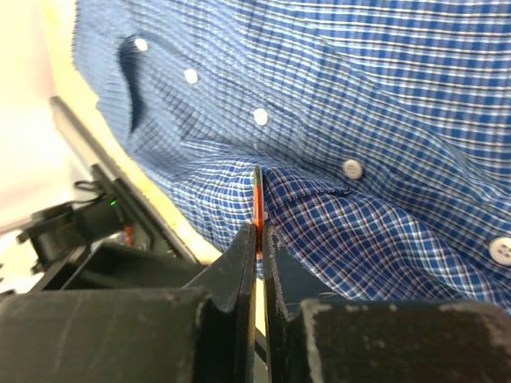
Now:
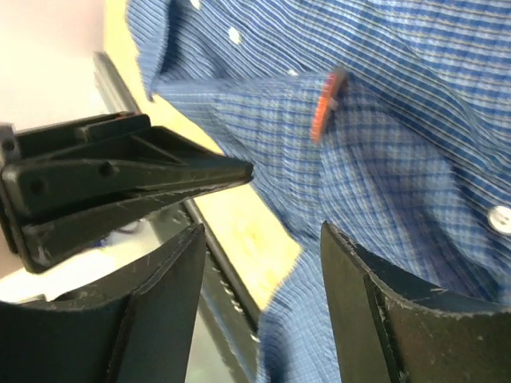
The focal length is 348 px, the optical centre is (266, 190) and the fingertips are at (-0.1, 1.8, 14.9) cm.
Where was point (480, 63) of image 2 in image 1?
[460, 104]
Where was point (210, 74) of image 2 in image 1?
[175, 119]
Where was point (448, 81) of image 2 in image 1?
[429, 124]
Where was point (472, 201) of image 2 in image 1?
[471, 233]
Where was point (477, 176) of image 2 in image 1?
[474, 206]
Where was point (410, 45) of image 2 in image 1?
[380, 88]
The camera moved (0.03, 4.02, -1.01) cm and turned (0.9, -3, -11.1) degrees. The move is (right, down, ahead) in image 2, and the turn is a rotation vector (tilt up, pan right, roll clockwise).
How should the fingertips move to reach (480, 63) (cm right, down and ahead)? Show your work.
Same point in image 1: (460, 104)
Lens distortion: small
With the camera's turn undone = (460, 104) rotated by (-0.9, 3, 11.1) degrees = (497, 149)
Parallax in y = 149 - 63 = 86 px
Pixels from centre = 149 - 190 = -41 px
Depth = (focal length * move down - pixels from centre * move ahead) / parallax = (348 * 4.02 - (-41) * (-1.01)) / 86 = (1398.96 - 41.41) / 86 = 1357.55 / 86 = 15.8 cm
Right of the camera: about 9.9 cm
Down from the camera: about -5.8 cm
Offset = (right, down, depth) - fingertips = (9.9, -5.8, 15.8) - (-0.1, 1.8, 14.9) = (10.0, -7.6, 0.9) cm
Would the fingertips close on that exact spot? no
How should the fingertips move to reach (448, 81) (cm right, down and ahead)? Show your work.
Same point in image 1: (429, 124)
Lens distortion: small
With the camera's turn undone = (429, 124) rotated by (-0.9, 3, 11.1) degrees = (461, 163)
Parallax in y = 163 - 81 = 82 px
Pixels from centre = 163 - 190 = -27 px
Depth = (focal length * move down - pixels from centre * move ahead) / parallax = (348 * 4.02 - (-27) * (-1.01)) / 82 = (1398.96 - 27.27) / 82 = 1371.69 / 82 = 16.7 cm
Right of the camera = (x - centre x) * depth / focal length = (448 - 266) * 16.7 / 348 = 8.7 cm
Down from the camera = (y - centre y) * depth / focal length = (81 - 190) * 16.7 / 348 = -5.2 cm
Offset = (right, down, depth) - fingertips = (8.7, -5.2, 16.7) - (-0.1, 1.8, 14.9) = (8.8, -7.0, 1.8) cm
Would the fingertips close on that exact spot? no
